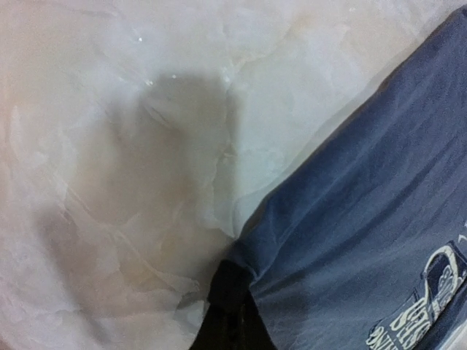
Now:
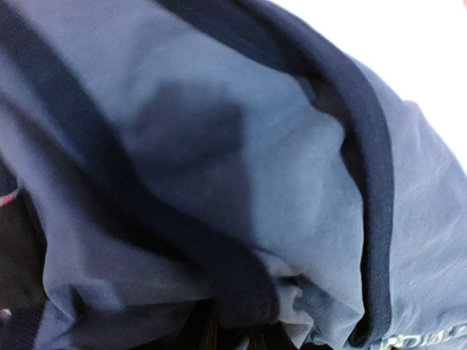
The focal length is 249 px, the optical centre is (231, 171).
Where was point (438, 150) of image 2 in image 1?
out of view
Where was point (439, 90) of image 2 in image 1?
out of view
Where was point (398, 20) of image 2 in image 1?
out of view
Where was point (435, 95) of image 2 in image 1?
out of view
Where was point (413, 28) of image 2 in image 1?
out of view
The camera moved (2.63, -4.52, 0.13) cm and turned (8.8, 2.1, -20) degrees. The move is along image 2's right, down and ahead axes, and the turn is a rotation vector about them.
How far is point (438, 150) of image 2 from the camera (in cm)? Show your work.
Match in image 1: out of view, so can't triangulate
Estimated depth ≈ 12.5 cm
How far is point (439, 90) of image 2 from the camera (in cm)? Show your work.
Match in image 1: out of view, so can't triangulate
Estimated depth ≈ 11.3 cm
